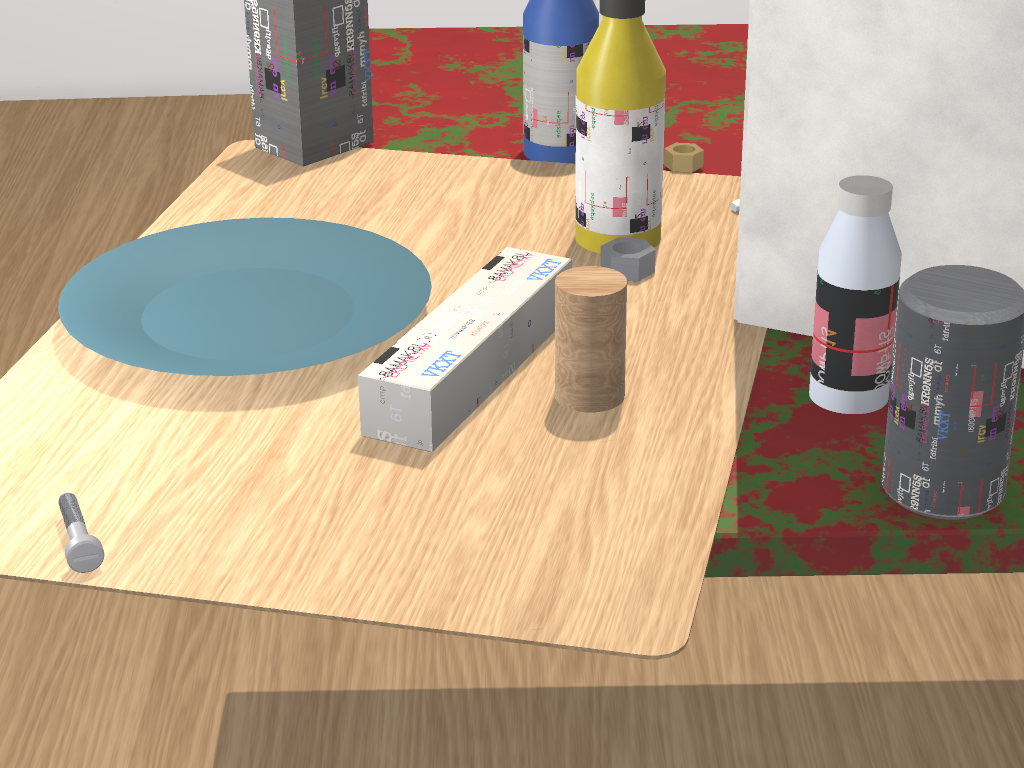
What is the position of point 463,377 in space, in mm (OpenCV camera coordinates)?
(-28, -4, 1127)

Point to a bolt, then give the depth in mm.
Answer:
(80, 543), 994 mm

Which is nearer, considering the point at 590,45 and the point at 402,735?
the point at 590,45

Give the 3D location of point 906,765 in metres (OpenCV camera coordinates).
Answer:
(0.390, 0.377, 1.948)

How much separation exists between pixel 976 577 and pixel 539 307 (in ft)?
3.878

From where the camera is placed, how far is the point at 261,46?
148.1 centimetres

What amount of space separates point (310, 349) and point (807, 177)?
320 millimetres

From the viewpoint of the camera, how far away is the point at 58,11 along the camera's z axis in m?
3.614

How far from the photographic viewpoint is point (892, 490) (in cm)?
105.6

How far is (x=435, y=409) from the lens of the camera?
1.101 m

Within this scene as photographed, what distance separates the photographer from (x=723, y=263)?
133.3 cm

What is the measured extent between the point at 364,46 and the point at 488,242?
0.228 meters

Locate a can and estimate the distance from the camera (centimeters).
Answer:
(953,391), 100.7 centimeters

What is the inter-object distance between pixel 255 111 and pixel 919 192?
0.570m

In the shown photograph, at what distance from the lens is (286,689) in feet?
6.780

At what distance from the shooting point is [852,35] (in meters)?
1.139

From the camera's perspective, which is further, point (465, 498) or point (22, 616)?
point (22, 616)

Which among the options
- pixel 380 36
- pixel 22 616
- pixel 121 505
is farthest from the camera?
pixel 22 616

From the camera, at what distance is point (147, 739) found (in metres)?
1.994
